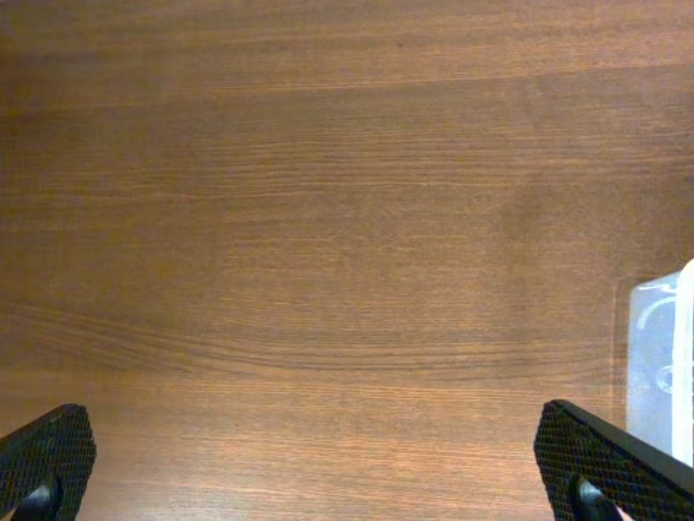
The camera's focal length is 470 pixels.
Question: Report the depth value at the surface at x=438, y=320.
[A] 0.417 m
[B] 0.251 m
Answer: [A] 0.417 m

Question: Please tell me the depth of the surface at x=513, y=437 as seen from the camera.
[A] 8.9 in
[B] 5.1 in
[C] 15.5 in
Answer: [C] 15.5 in

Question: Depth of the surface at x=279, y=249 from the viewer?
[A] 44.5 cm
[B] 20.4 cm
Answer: [A] 44.5 cm

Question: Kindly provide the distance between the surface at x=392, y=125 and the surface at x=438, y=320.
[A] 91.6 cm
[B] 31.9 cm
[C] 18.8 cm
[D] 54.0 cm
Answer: [C] 18.8 cm

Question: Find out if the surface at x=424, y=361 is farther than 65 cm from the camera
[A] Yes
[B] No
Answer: [B] No

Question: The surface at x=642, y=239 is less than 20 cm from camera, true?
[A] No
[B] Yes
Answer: [A] No

